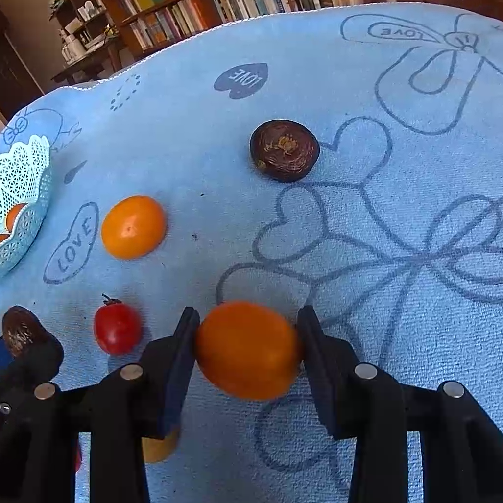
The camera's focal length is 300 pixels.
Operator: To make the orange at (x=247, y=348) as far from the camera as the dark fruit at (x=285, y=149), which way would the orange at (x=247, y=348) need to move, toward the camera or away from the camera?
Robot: away from the camera
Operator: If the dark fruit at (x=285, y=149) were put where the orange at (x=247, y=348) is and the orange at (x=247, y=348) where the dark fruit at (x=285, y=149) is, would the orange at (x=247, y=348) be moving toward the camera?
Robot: no
